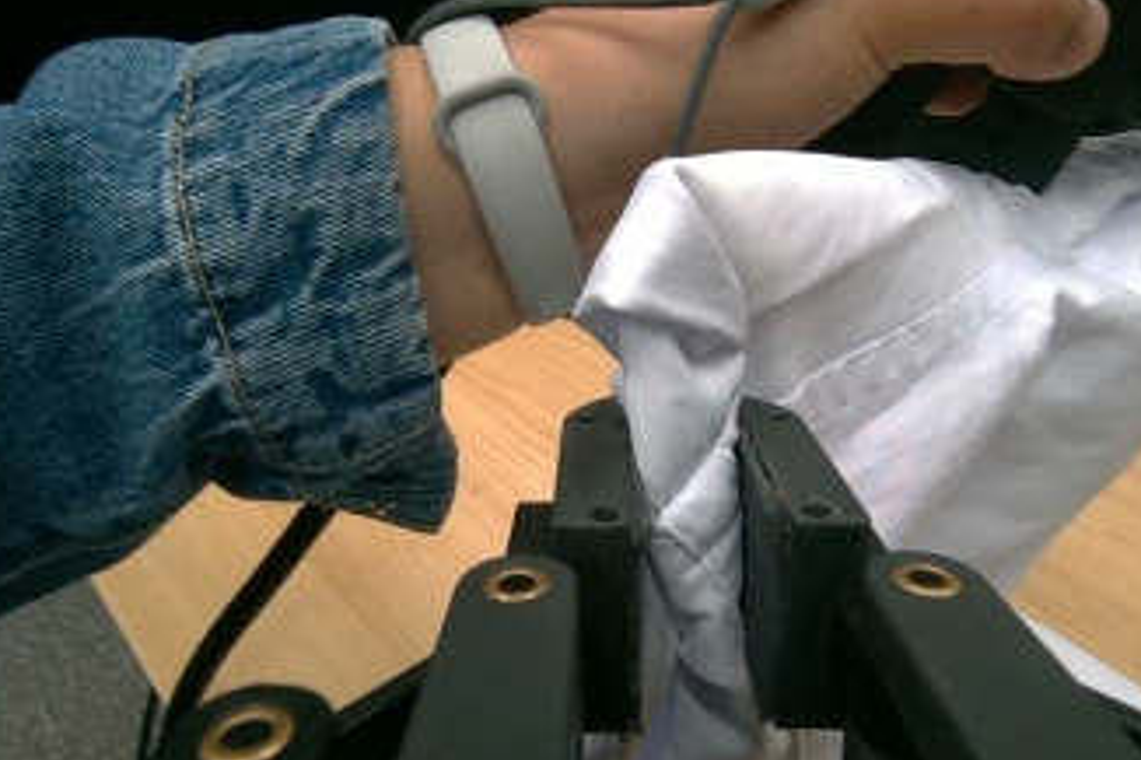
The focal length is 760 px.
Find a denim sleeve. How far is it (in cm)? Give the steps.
Position in the image: (148, 337)
Opposite edges: (78, 45), (155, 526)
Apparent size = √((155 − 78)² + (526 − 45)²) = 487 px
Actual size ≈ 9.1 cm
Distance = focal length × actual size / apparent size = 760 × 9.1 / 487 = 14.2 cm
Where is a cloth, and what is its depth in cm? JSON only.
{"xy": [782, 264], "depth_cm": 11.7}
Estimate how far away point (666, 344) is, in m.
0.099
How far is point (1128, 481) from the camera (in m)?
0.459
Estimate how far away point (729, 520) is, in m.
0.094
